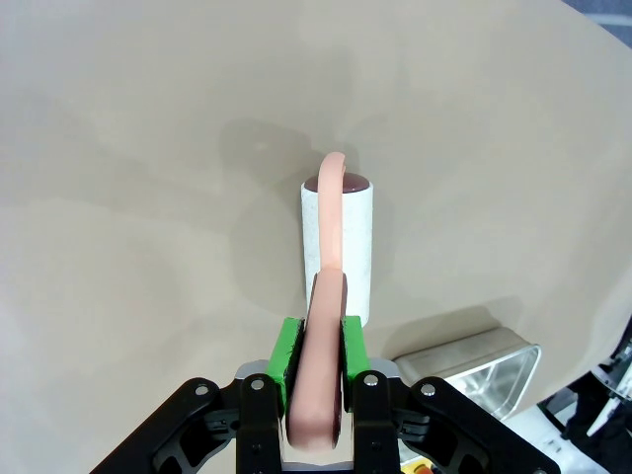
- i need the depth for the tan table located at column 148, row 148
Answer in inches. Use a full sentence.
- The photo places the tan table located at column 148, row 148 at a depth of 7.8in.
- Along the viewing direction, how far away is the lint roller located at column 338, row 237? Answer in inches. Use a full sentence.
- The camera sees the lint roller located at column 338, row 237 at a depth of 7.3in.
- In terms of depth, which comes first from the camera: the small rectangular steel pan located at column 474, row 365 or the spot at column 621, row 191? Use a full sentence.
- In the comparison between the small rectangular steel pan located at column 474, row 365 and the spot at column 621, row 191, the closer to the camera is the small rectangular steel pan located at column 474, row 365.
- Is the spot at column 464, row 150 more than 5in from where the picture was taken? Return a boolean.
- true
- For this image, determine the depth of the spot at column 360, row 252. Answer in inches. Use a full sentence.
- The distance from the camera to the spot at column 360, row 252 is 8.3in.
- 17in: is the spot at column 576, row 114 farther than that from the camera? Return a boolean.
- false
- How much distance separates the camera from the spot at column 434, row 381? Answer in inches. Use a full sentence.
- Along the camera's viewing axis, the spot at column 434, row 381 is 4.1in out.
